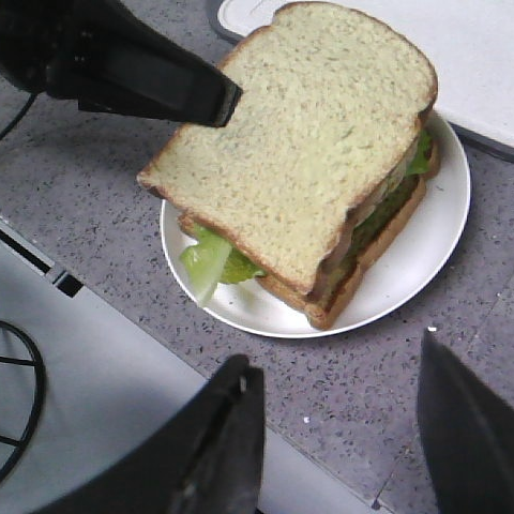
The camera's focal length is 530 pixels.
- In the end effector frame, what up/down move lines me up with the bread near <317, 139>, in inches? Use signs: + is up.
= 1
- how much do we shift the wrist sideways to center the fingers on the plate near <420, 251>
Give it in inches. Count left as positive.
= -2
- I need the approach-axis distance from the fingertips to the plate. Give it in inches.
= 7
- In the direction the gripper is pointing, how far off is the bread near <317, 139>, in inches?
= 6
